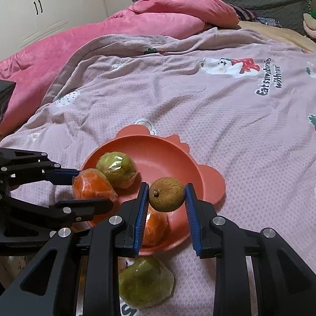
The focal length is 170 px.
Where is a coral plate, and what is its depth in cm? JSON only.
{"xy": [165, 152], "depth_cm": 20.5}
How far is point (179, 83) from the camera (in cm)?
31.1
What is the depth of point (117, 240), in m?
0.067
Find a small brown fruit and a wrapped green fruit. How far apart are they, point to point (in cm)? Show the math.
Small brown fruit: at (167, 193), depth ~ 10.7 cm
Wrapped green fruit: at (116, 168), depth ~ 17.8 cm
Gap across the image ~ 5.5 cm
Depth gap = 17.8 - 10.7 = 7.1 cm
Total distance = sqrt(gap across the image**2 + depth gap**2) = sqrt(5.5**2 + 7.1**2) = 9.0 cm
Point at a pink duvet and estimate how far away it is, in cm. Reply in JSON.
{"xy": [81, 38], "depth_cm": 37.6}
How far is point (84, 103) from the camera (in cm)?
30.6
